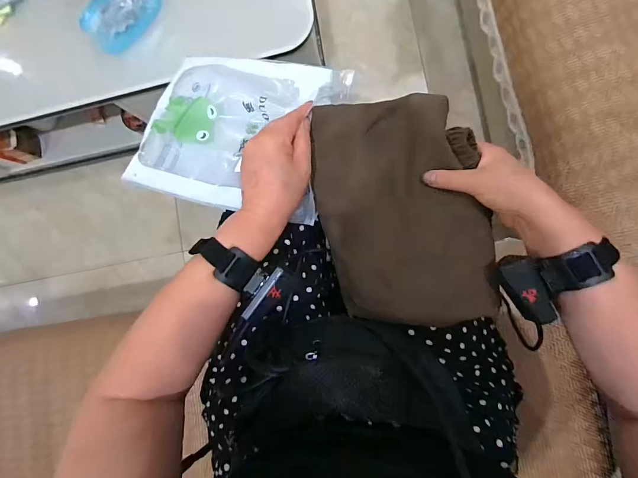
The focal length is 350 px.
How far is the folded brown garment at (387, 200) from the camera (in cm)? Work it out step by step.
Edges: (411, 94), (411, 324)
Physical size ~ 26.7 cm
Size in pixels = 324 - 94 = 230 px
Distance = focal length * physical size / size in pixels = 350 * 26.7 / 230 = 40.6 cm
